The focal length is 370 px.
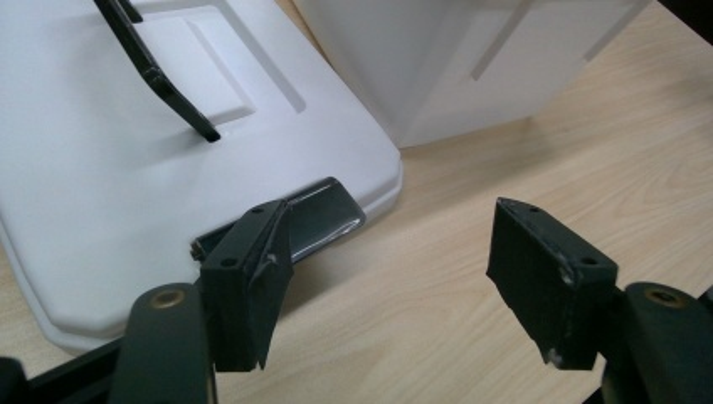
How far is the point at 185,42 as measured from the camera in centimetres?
20.7

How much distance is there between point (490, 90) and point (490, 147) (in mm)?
65

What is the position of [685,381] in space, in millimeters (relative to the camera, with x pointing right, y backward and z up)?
(43, -48, -24)

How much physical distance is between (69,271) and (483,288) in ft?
0.638

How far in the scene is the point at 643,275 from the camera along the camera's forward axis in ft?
0.822

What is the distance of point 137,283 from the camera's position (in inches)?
5.38

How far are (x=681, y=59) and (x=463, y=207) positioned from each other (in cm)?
44.5

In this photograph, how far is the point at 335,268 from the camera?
190 mm

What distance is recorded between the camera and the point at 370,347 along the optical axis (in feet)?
0.573

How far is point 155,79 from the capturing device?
0.145 metres

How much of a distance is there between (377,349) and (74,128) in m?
0.171

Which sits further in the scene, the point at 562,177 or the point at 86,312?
the point at 562,177

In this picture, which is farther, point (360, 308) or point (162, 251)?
point (360, 308)

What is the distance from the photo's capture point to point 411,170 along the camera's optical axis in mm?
239

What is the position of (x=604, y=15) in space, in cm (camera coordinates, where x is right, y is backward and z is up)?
(13.5, -19.8, 10.2)

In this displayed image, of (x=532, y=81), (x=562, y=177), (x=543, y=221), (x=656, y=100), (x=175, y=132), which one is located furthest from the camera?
(x=656, y=100)

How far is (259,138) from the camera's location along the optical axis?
7.27 inches
